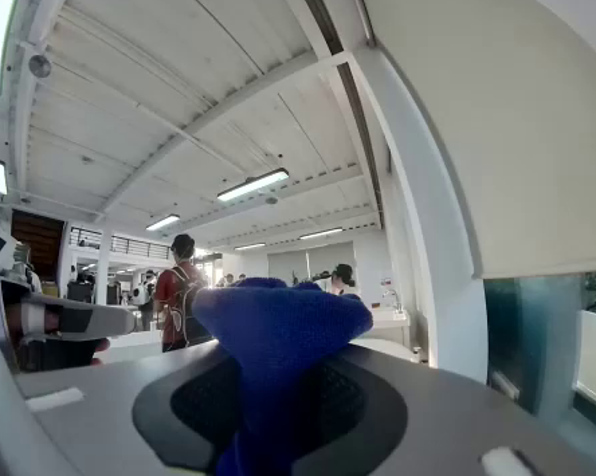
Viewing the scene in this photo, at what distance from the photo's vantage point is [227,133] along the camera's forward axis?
2.06m

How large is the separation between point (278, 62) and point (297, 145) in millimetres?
1134

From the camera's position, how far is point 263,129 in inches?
82.78

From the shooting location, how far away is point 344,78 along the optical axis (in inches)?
57.56

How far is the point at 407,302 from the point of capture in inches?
86.23

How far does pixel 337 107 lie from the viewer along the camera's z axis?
191.2 centimetres

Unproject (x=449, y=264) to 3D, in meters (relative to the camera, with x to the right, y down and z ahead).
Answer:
(0.571, 0.101, 0.679)

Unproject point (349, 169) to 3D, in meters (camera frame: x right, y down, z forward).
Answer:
(0.811, -1.056, 3.032)

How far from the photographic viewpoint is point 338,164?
2.96m

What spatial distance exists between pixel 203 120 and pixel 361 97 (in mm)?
1524

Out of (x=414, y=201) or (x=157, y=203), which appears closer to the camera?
(x=414, y=201)

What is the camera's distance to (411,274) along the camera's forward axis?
2228 millimetres

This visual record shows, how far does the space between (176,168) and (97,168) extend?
1.24 metres

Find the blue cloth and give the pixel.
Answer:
(267,366)

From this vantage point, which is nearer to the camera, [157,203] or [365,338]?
[365,338]

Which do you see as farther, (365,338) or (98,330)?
(365,338)

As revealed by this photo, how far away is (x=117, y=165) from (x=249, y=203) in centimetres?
228.7

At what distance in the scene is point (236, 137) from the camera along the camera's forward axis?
2.15m
